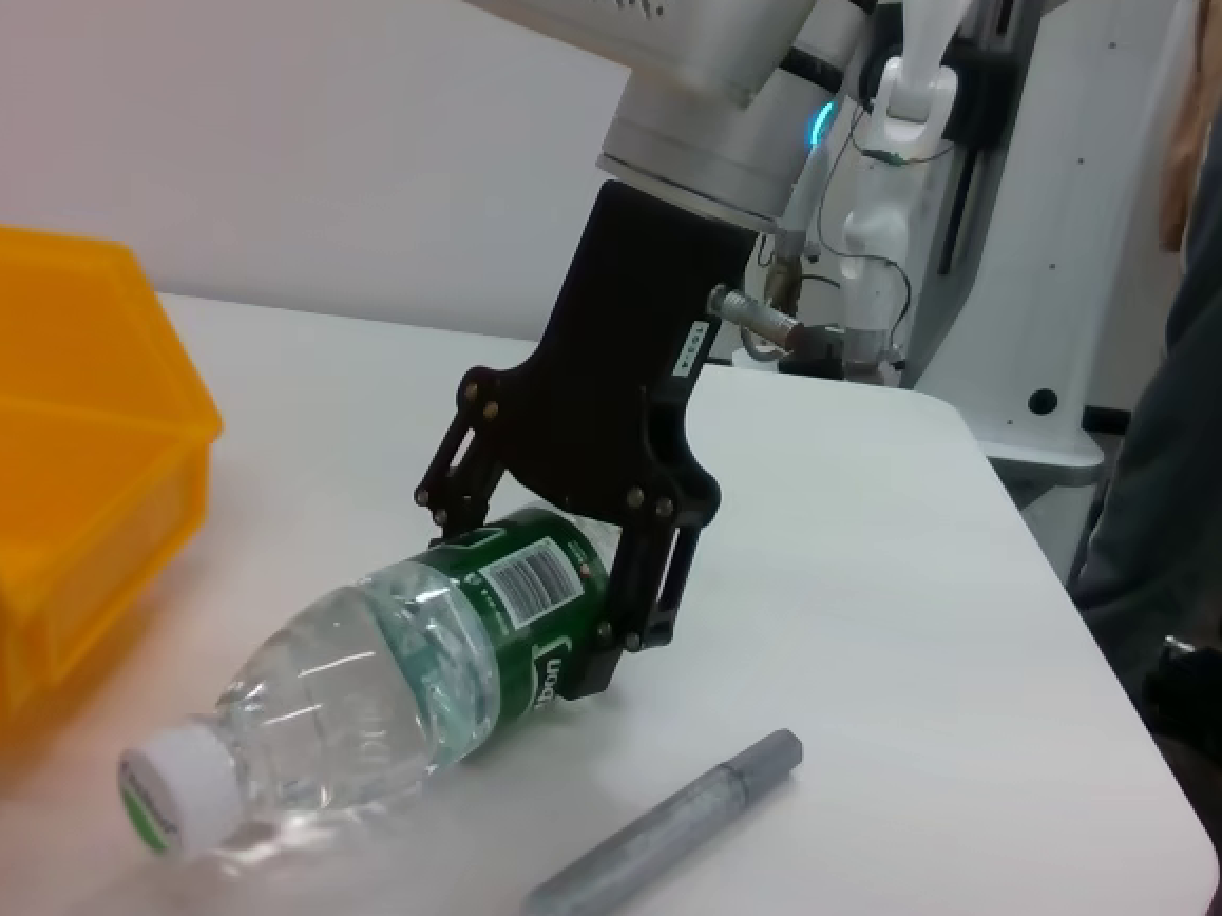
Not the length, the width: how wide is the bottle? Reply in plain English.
Measured across, the bottle comes to 54 mm.
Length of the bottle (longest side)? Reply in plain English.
Measured along its longest side, the bottle is about 153 mm.
